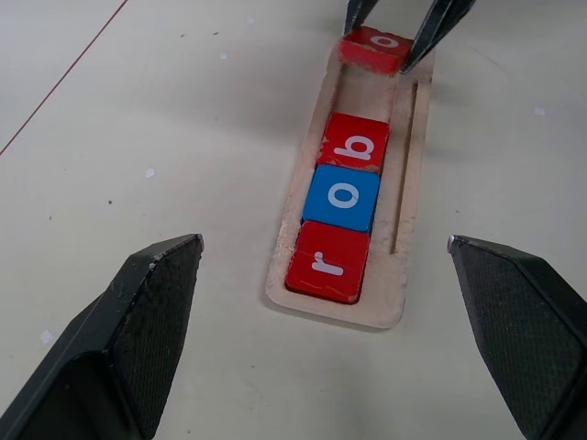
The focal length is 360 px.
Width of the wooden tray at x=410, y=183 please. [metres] 0.06
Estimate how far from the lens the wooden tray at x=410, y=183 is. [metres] 0.17
